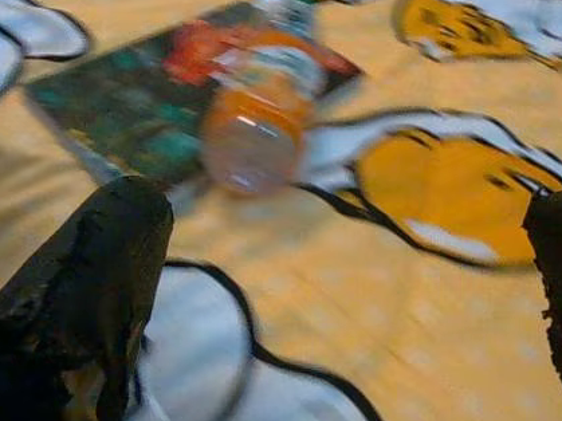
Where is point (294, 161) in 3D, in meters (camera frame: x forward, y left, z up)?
(0.296, -0.007, 0.027)

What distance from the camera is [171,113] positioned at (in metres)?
0.354

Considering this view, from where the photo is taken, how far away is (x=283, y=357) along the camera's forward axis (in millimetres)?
265

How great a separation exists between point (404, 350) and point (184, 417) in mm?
110

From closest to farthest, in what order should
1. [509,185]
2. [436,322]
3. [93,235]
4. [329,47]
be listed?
[93,235], [436,322], [509,185], [329,47]

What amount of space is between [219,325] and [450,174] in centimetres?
17.0

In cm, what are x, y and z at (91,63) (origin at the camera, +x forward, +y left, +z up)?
(38.0, 13.2, 10.3)

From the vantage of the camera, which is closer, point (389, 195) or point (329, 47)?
point (389, 195)

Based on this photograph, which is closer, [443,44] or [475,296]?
[475,296]

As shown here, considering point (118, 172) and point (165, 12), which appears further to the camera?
point (165, 12)

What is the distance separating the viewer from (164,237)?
0.099 m

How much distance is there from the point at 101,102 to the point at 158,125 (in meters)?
0.044

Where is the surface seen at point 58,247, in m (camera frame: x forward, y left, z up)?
(0.074, 0.029, -0.005)

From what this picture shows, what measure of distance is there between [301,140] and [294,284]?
3.03 inches

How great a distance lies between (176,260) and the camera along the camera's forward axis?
30.1cm

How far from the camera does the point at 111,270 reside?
0.076m

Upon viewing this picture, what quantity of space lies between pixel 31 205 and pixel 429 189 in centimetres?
24.1

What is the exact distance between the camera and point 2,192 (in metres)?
0.346

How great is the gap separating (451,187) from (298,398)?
15.9 cm

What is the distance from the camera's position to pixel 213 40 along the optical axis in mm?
412

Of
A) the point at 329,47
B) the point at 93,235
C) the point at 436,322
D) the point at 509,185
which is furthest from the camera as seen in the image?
the point at 329,47

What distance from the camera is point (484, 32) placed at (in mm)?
488

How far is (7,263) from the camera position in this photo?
34.0 centimetres
